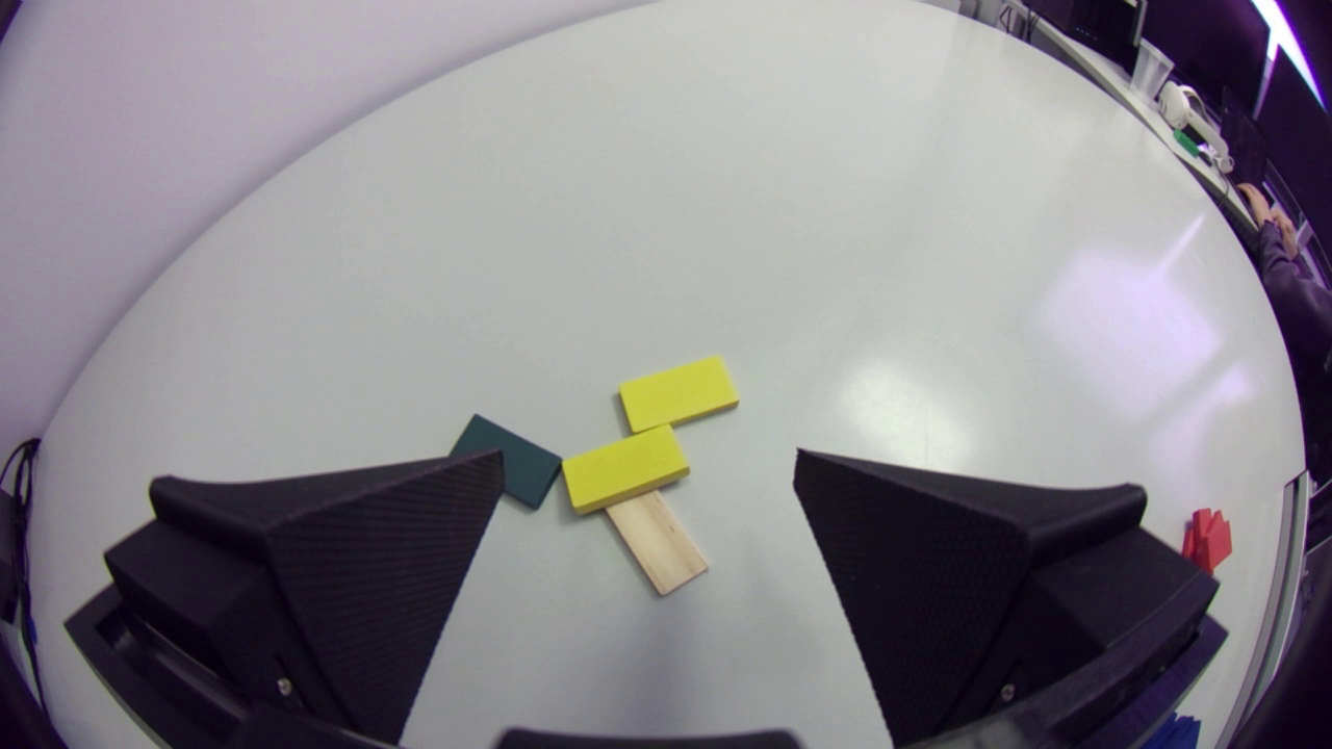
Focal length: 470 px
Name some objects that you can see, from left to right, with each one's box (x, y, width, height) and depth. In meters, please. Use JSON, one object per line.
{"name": "dark green block", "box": [451, 415, 111, 94], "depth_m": 0.166}
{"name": "yellow block", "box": [563, 425, 126, 89], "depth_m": 0.161}
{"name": "light wooden block", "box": [607, 491, 101, 104], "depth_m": 0.148}
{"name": "yellow block", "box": [620, 356, 119, 77], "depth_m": 0.179}

